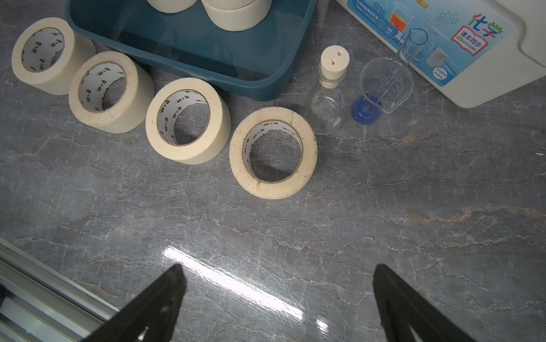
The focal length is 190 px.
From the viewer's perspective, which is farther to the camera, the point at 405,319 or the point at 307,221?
the point at 307,221

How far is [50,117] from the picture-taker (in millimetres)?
343

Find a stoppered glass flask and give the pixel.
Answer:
[326, 100]

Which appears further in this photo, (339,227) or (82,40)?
(82,40)

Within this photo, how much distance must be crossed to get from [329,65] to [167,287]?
0.188 metres

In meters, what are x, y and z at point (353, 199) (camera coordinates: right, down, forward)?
(0.106, 0.043, 0.267)

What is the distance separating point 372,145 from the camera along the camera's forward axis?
27.7cm

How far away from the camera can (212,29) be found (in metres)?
0.333

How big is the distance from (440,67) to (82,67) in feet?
1.742

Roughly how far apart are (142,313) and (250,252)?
20.9cm

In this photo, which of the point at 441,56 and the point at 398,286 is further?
the point at 441,56

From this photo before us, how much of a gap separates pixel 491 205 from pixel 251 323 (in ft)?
1.125

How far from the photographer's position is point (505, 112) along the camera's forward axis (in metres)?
0.266

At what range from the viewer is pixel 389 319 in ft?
0.284

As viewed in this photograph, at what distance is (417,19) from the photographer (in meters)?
0.230

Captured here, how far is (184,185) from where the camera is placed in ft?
0.973

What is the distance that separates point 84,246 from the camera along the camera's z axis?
296 millimetres

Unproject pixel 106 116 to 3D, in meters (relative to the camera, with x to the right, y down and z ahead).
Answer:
(-0.258, -0.070, 0.289)
